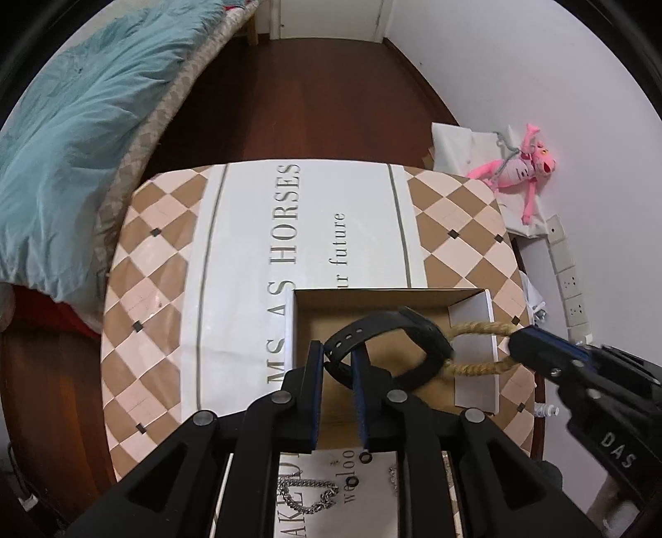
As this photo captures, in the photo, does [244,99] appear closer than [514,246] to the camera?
No

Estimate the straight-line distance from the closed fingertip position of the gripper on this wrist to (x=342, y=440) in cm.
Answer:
9.4

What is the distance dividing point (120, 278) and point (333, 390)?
11.34 inches

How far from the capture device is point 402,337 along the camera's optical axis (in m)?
0.249

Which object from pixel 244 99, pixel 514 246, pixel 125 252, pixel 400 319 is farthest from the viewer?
pixel 244 99

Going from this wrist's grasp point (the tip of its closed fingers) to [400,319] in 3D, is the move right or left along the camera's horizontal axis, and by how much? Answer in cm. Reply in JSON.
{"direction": "right", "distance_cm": 3.6}

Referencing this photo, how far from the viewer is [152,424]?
19.1 cm

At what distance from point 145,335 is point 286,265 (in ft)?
0.595

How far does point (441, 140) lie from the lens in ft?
2.354

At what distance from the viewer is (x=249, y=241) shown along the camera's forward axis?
10.56 inches

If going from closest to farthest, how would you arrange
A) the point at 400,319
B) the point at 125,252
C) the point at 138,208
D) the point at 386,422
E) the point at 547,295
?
the point at 386,422 < the point at 400,319 < the point at 125,252 < the point at 138,208 < the point at 547,295

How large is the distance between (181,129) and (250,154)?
17.99 inches

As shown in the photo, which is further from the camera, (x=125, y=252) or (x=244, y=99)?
(x=244, y=99)

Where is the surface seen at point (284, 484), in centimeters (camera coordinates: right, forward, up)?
(-4.8, 19.2, -20.5)

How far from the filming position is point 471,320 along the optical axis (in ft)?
0.724

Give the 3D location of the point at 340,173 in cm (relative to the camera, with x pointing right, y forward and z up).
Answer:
(1.0, 31.0, 14.0)

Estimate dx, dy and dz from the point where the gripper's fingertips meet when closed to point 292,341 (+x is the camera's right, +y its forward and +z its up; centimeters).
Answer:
(-2.8, 4.5, -0.8)

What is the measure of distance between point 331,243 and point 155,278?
21.0cm

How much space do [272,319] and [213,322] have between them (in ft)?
0.205

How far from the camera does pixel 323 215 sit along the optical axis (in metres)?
0.288

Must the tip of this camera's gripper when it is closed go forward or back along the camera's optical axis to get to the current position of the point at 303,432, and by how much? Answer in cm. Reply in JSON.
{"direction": "back", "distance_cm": 6.4}

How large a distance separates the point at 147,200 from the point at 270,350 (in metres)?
0.270

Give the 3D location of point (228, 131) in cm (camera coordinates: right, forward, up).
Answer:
(-45.1, 89.7, 65.0)

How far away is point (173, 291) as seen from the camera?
0.790 feet

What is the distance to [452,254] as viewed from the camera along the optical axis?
290 millimetres

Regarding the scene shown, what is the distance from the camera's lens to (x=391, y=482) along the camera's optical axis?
202 mm
